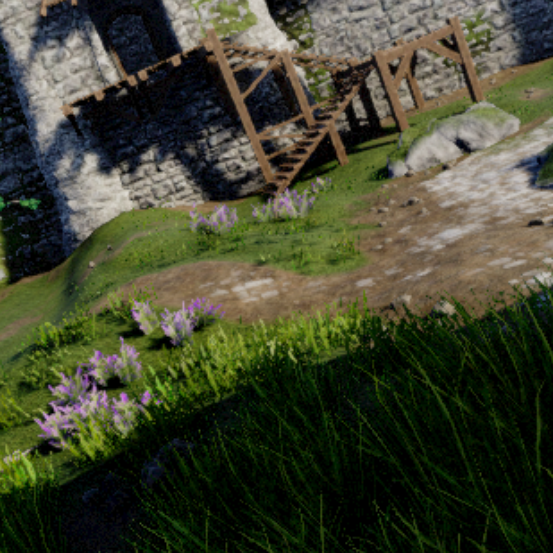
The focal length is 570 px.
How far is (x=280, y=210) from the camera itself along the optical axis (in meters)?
16.9

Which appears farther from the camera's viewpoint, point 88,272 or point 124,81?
point 124,81

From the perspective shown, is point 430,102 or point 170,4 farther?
point 430,102

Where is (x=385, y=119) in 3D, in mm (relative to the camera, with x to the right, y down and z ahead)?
(4503, -6926, 25883)

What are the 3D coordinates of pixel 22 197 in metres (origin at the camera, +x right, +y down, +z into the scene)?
(-11.68, -3.62, 24.42)

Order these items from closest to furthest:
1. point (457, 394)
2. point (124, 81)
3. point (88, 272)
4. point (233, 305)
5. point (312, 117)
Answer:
1. point (457, 394)
2. point (233, 305)
3. point (88, 272)
4. point (124, 81)
5. point (312, 117)

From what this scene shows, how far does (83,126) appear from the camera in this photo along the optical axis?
71.9 ft

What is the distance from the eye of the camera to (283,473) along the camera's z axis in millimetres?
3203

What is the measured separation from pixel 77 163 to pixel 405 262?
1534 centimetres

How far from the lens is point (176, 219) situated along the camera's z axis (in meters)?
19.4

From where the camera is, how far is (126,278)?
14588 mm

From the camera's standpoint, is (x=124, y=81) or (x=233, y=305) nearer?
(x=233, y=305)

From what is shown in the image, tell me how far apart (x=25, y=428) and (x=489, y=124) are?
1502 cm

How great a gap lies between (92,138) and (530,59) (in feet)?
63.1

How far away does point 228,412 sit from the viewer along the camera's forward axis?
5.49 metres

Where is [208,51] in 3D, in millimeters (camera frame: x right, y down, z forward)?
(-2578, -8338, 20536)

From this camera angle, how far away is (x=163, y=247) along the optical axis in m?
16.1

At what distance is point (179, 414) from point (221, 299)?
19.6ft

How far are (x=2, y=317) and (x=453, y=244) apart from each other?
55.9 feet

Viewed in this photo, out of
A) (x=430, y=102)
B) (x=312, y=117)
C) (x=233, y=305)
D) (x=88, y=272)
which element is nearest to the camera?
(x=233, y=305)

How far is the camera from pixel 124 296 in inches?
506

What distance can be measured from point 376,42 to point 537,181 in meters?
16.0

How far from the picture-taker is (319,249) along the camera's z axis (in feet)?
42.3
